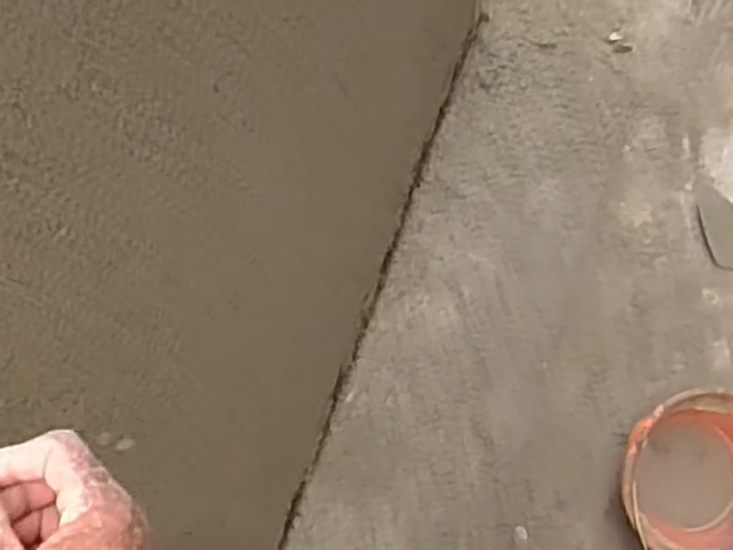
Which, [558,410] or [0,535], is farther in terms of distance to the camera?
[558,410]

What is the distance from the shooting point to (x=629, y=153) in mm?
1388

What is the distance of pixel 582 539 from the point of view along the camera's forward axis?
1.24 metres

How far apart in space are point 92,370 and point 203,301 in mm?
144

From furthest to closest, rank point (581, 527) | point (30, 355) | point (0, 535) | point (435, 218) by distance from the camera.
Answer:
point (435, 218), point (581, 527), point (30, 355), point (0, 535)

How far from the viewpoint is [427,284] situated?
136.5 centimetres

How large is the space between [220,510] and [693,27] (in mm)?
1178

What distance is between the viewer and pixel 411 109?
1179mm

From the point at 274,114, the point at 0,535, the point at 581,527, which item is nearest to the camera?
the point at 0,535

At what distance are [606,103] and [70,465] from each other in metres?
1.24

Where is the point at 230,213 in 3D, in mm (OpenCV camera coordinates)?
(-109, -50, 655)

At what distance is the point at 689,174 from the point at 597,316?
31.3cm

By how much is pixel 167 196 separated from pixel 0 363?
0.16 meters

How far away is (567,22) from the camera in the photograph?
1475mm

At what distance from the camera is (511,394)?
1300 millimetres

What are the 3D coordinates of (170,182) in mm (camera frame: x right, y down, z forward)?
(-131, -63, 547)

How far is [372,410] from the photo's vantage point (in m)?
1.30

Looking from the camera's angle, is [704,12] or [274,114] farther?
[704,12]

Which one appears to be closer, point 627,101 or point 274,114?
point 274,114

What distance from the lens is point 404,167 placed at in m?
1.24

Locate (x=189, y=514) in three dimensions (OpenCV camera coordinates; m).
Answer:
(-0.227, 0.309, 1.066)

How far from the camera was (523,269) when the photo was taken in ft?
4.39

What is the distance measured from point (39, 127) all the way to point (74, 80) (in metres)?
0.03
